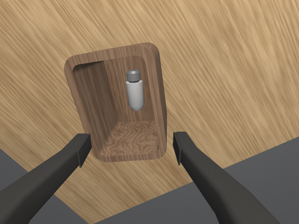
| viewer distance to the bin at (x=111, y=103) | 22.3 cm |
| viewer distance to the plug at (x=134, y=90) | 20.3 cm |
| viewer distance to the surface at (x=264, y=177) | 141.2 cm |
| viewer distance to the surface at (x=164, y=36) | 19.8 cm |
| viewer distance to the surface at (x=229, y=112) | 22.7 cm |
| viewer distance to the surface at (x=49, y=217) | 192.3 cm |
